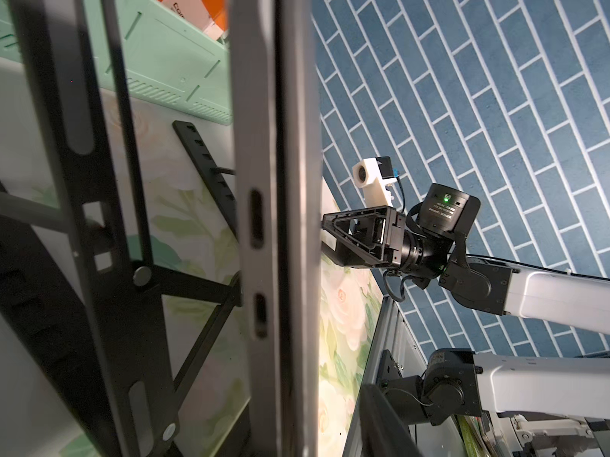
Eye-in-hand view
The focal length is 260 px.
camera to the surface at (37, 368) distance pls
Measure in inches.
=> 5
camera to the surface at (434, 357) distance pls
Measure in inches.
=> 15
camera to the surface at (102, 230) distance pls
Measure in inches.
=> 3
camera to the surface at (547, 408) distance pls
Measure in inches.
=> 11
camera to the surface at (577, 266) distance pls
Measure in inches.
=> 20
